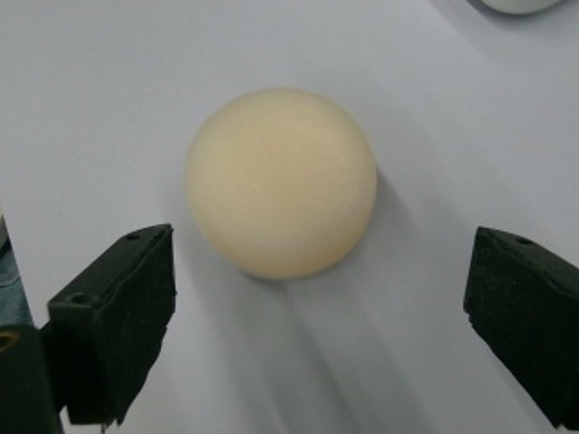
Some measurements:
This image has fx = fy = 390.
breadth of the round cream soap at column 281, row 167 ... 6cm
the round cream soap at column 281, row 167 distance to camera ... 12cm
